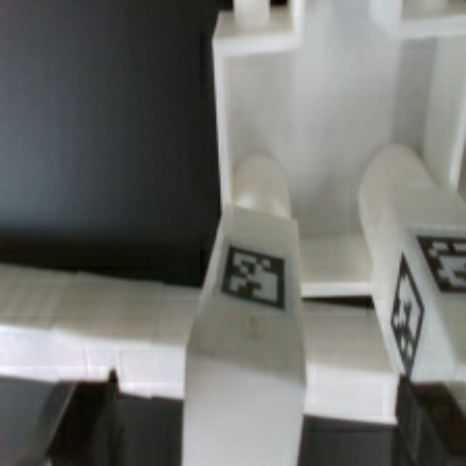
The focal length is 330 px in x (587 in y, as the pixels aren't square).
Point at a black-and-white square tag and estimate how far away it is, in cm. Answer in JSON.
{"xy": [250, 275], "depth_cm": 10.7}
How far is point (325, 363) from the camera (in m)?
0.173
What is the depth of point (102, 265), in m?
0.196
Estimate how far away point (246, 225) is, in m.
0.127
